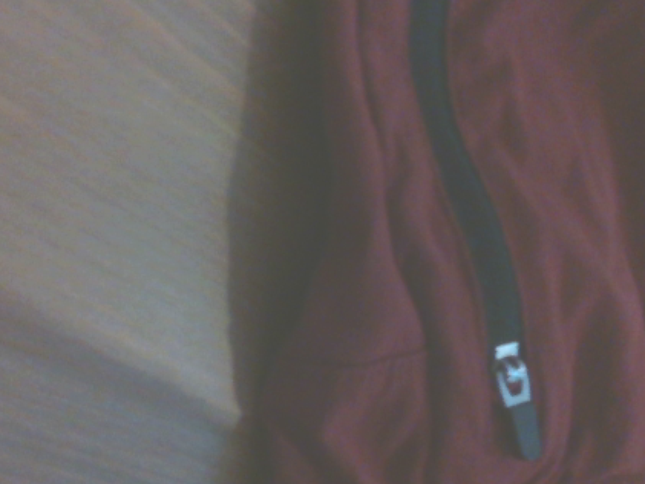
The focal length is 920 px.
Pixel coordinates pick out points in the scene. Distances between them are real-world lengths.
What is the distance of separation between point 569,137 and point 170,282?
0.323ft

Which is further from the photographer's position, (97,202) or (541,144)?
(541,144)

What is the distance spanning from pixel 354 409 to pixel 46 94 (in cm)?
7.2

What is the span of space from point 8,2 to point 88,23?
1.2 centimetres

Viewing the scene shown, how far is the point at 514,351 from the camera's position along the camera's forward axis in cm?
17.3

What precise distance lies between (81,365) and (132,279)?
15 mm

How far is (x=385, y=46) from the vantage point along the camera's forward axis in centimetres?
16.4

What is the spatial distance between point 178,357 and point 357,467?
37 millimetres

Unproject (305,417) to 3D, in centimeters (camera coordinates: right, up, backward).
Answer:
(-0.3, -3.0, -15.6)

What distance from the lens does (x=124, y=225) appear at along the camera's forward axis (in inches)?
5.51

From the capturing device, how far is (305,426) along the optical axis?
15.6 centimetres

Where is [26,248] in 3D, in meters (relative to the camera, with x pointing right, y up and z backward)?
(-0.041, -0.001, -0.129)

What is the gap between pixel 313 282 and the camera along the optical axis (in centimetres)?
16.1

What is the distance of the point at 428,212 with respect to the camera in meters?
0.167

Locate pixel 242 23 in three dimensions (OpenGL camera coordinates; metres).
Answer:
(-0.013, 0.036, -0.153)

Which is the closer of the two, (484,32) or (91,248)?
(91,248)

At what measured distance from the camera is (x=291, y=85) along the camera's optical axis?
161 millimetres

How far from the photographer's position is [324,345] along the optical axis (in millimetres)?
156

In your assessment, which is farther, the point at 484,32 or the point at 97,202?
the point at 484,32

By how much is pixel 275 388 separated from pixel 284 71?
0.179 feet

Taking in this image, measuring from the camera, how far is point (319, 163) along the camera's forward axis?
0.550ft
